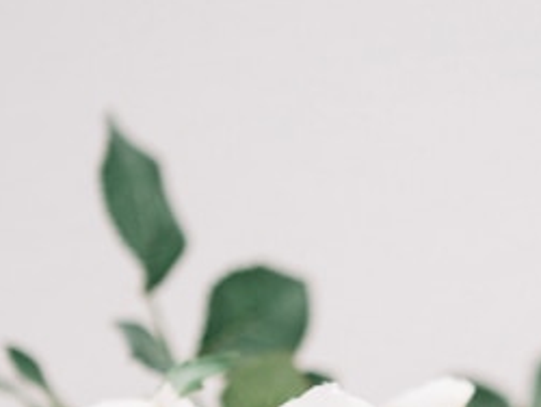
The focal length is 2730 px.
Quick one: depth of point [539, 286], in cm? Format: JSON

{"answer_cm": 88.3}

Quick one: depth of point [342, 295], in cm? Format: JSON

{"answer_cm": 88.3}

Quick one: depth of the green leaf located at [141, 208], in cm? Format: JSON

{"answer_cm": 66.9}

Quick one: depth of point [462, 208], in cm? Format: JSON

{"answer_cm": 88.3}

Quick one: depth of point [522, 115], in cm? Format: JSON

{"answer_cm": 88.6}

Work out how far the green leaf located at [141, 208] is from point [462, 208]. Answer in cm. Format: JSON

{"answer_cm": 23.3}

